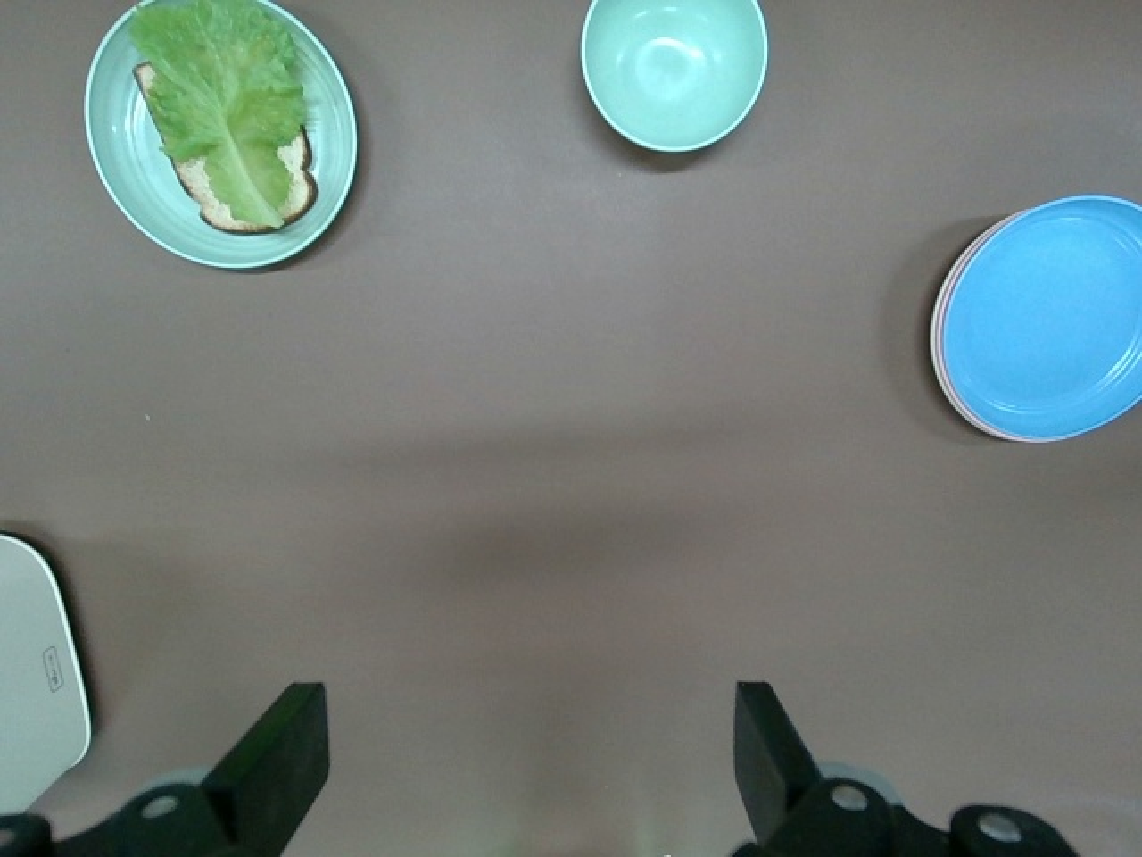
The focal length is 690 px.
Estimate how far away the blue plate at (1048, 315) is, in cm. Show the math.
Actual span ≈ 19.5 cm
Edges: (1035, 208), (1035, 441)
Span in pixels = 441 - 208 = 233 px
Distance from the camera = focal length · actual span / span in pixels = 690 · 19.5 / 233 = 57.7 cm
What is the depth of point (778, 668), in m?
0.654
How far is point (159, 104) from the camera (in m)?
0.511
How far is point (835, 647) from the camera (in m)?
0.652
